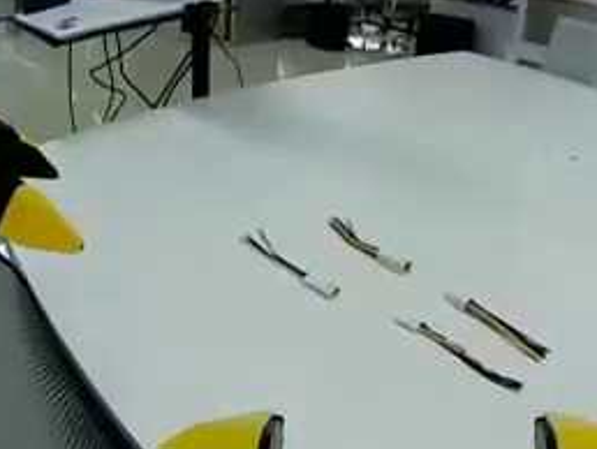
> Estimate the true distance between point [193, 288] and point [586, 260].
I'd say 32.1 centimetres.
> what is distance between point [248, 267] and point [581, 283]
I'd say 26.1 centimetres.
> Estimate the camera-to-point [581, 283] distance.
Around 33.9 centimetres.
